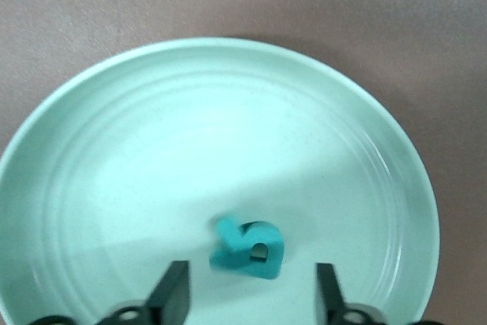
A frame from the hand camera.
### Is the teal letter narrow enough for the jaws at an opening of 0.07 m? (Y/N)
Y

### Given the teal letter, is the pale mint green plate at (103, 163) left or right of it in the image?
left

### Is the teal letter down or up from the pale mint green plate at (103, 163), going by the image?
down

